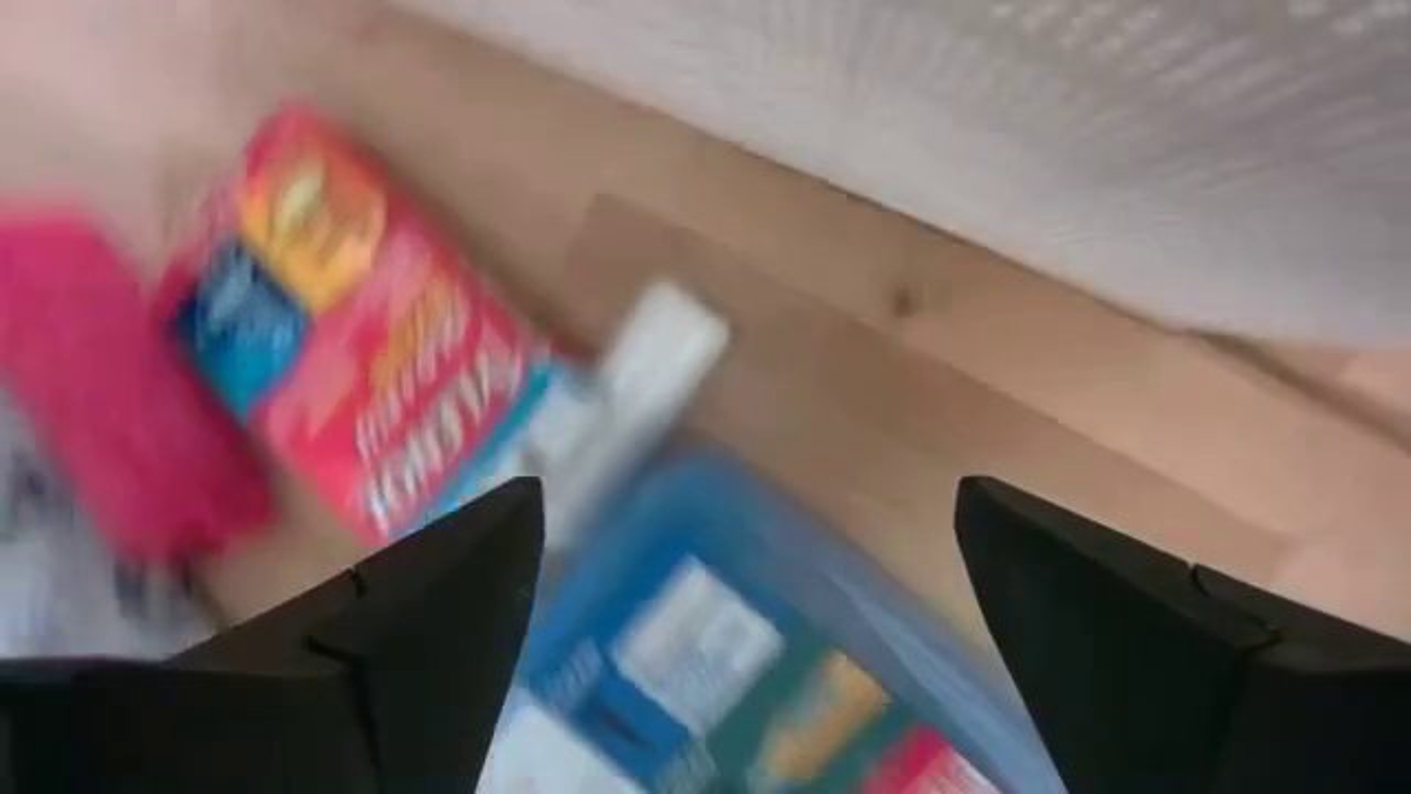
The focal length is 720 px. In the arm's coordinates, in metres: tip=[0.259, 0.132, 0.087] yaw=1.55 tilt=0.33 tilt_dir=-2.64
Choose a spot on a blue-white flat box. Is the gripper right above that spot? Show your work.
Blue-white flat box: at (728, 640)
Going straight down, the gripper lands at: (799, 436)
Offset right in the image ~ -0.015 m
Offset up in the image ~ -0.044 m
Image right, in the arm's axes = (cos(yaw), sin(yaw)) = (cos(1.55), sin(1.55)) = (0.021, 1.000)
Image up, in the arm's axes = (-sin(yaw), cos(yaw)) = (-1.000, 0.021)
Move = offset right * image right + offset up * image up = -0.015 * (0.021, 1.000) + (-0.044) * (-1.000, 0.021) = (0.044, -0.016) m
Target = tip + move = (0.259, 0.132) + (0.044, -0.016) = (0.303, 0.116) m
Distance to move = sqrt(0.044**2 + (-0.016)**2) = 0.047 m
Lined up (within 0.02 m)? 0.047 >= 0.02, so no
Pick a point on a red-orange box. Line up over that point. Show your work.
Red-orange box: at (362, 331)
Going straight down, the gripper lands at: (799, 436)
Offset right in the image ~ -0.118 m
Offset up in the image ~ 0.030 m
Image right, in the arm's axes = (cos(yaw), sin(yaw)) = (cos(1.55), sin(1.55)) = (0.021, 1.000)
Image up, in the arm's axes = (-sin(yaw), cos(yaw)) = (-1.000, 0.021)
Move = offset right * image right + offset up * image up = -0.118 * (0.021, 1.000) + 0.030 * (-1.000, 0.021) = (-0.032, -0.117) m
Target = tip + move = (0.259, 0.132) + (-0.032, -0.117) = (0.227, 0.015) m
Distance to move = sqrt((-0.032)**2 + (-0.117)**2) = 0.121 m
Lined up already (within 0.02 m)? 0.121 >= 0.02, so no
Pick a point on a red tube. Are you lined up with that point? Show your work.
Red tube: at (100, 378)
Going straight down, the gripper lands at: (799, 436)
Offset right in the image ~ -0.192 m
Offset up in the image ~ 0.017 m
Image right, in the arm's axes = (cos(yaw), sin(yaw)) = (cos(1.55), sin(1.55)) = (0.021, 1.000)
Image up, in the arm's axes = (-sin(yaw), cos(yaw)) = (-1.000, 0.021)
Move = offset right * image right + offset up * image up = -0.192 * (0.021, 1.000) + 0.017 * (-1.000, 0.021) = (-0.021, -0.192) m
Target = tip + move = (0.259, 0.132) + (-0.021, -0.192) = (0.238, -0.060) m
Distance to move = sqrt((-0.021)**2 + (-0.192)**2) = 0.193 m
Lined up (within 0.02 m)? 0.193 >= 0.02, so no
